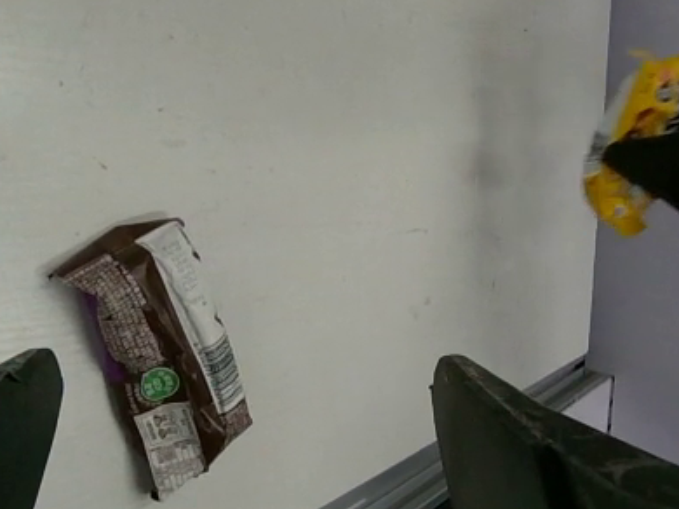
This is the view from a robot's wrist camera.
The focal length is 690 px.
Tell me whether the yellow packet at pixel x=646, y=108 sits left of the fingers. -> no
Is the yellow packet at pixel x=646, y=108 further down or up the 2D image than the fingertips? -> up
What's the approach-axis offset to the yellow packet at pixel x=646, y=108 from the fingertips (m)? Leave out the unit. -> 0.266
